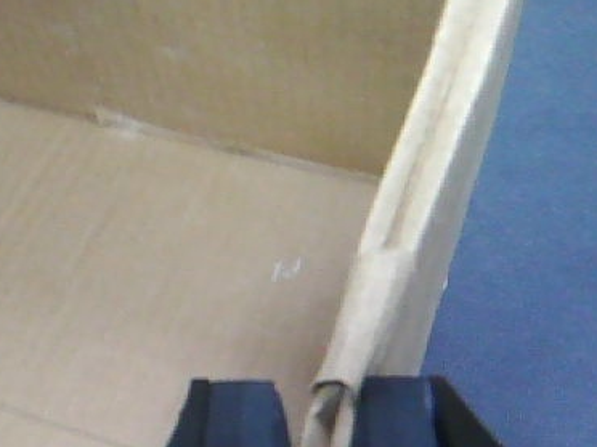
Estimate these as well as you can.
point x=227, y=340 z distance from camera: 0.321 metres.
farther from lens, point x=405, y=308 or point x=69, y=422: Point x=69, y=422.
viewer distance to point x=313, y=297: 0.338 metres.
